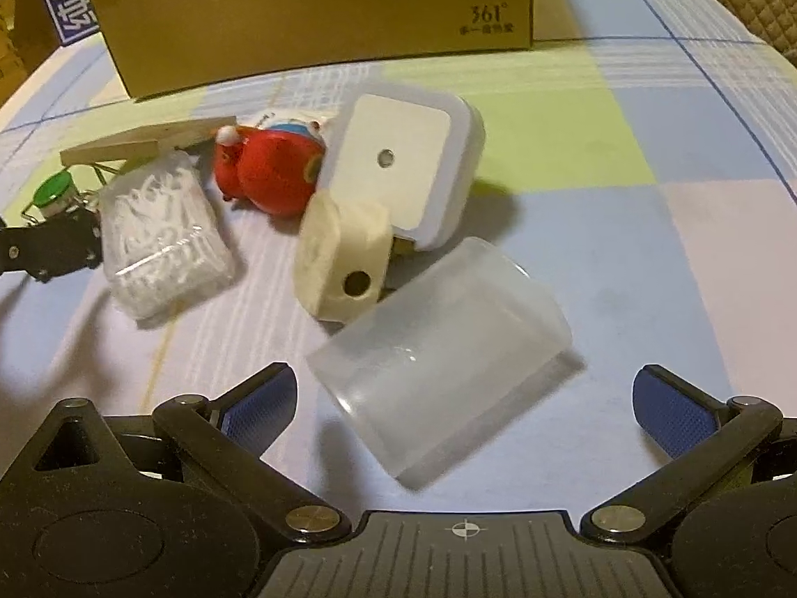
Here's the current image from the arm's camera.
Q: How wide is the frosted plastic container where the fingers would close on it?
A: 1.9 inches.
